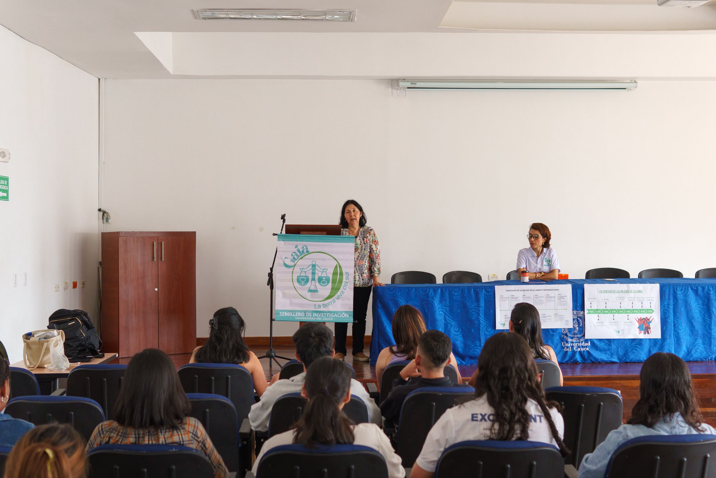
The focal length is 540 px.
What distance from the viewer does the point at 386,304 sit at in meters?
4.98

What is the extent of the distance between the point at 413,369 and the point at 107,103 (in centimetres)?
558

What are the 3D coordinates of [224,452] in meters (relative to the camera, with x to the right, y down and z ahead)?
(-0.61, 0.97, 2.47)

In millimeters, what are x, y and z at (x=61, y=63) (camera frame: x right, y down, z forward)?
(-3203, -1893, 5836)

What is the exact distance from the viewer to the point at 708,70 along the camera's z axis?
6.81 metres

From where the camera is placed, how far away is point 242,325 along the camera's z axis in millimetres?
3354

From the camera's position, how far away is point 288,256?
5004mm

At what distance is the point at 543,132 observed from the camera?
22.9 ft

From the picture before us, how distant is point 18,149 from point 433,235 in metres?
4.63

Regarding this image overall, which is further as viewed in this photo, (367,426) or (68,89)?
(68,89)

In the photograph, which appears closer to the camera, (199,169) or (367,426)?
(367,426)

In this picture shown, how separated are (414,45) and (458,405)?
550 centimetres

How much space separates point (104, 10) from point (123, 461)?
4192mm

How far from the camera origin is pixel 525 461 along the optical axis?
5.68 feet

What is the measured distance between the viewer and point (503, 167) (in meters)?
6.98

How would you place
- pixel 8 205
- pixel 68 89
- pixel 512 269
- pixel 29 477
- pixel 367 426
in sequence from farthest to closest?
pixel 512 269, pixel 68 89, pixel 8 205, pixel 367 426, pixel 29 477

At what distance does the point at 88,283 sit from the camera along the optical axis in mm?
6453

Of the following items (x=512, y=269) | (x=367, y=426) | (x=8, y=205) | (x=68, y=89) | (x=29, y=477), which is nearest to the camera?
(x=29, y=477)

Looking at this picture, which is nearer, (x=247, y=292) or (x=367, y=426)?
(x=367, y=426)

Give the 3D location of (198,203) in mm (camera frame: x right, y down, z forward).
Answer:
(-2003, -445, 6766)

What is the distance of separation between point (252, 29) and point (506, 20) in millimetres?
3153

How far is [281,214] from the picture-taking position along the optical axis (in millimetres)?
6785

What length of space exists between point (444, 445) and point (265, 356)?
3.83 m
